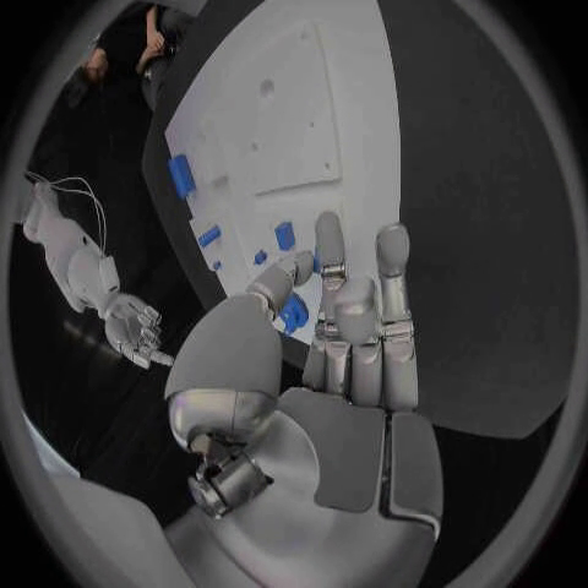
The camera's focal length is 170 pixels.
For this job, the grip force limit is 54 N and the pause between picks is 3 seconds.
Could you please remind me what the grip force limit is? It is 54 N.
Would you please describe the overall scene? A grey and silver robotic hand reaches over a pale surface with several small blue pieces on it. Another robotic arm is off to the left, and part of a person in dark clothing can be seen in the upper left. The surroundings are mostly dark.
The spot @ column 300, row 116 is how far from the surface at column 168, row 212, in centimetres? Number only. 52.9
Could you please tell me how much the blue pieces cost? Sorry, the photo can't tell me that.
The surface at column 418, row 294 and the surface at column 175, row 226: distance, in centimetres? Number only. 61.5
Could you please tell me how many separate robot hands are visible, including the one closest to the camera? There are two robot hands visible.
